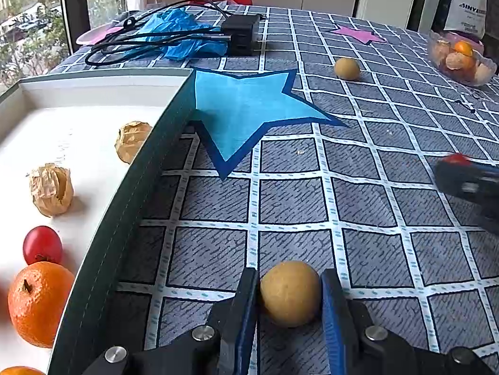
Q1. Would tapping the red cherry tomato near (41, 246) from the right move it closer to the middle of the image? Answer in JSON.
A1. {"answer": "no"}

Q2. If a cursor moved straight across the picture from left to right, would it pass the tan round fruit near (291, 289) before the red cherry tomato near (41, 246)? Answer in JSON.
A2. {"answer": "no"}

